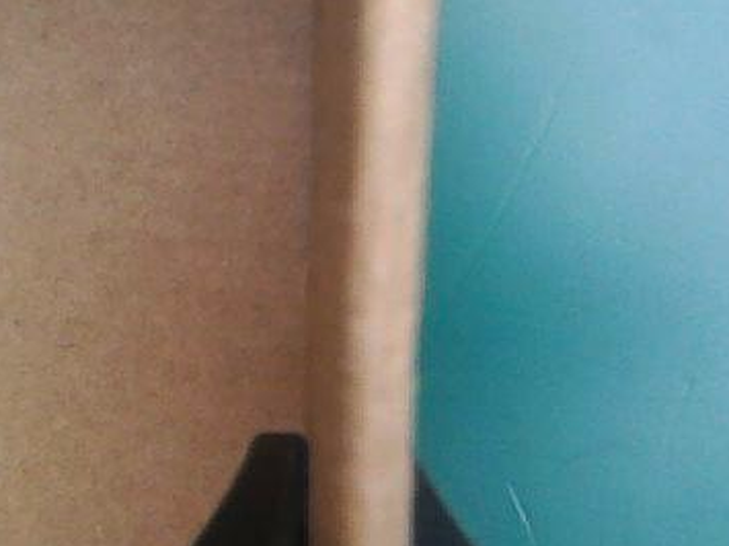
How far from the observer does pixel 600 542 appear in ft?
0.585

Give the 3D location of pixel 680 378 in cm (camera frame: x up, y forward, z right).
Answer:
(-1.7, 17.2, 5.2)

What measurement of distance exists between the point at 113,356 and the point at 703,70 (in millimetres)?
104

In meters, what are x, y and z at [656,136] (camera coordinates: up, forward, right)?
(0.022, 0.165, 0.047)

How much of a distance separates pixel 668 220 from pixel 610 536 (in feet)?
0.181

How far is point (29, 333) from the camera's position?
6.28 inches

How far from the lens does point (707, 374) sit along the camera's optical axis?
172 mm

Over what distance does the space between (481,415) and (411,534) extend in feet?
0.267

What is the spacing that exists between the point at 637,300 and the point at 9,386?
0.339ft

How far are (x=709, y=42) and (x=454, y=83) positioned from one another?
0.131 feet

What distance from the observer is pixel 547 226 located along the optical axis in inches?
6.64

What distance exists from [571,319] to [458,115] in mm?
39

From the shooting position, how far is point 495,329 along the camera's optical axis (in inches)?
6.79

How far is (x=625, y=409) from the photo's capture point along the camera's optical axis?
174 mm

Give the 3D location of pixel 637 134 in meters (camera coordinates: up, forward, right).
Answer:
(0.022, 0.165, 0.044)

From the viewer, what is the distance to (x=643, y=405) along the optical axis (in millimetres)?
173

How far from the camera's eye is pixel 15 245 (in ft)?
0.513

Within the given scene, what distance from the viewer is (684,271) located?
0.169 metres
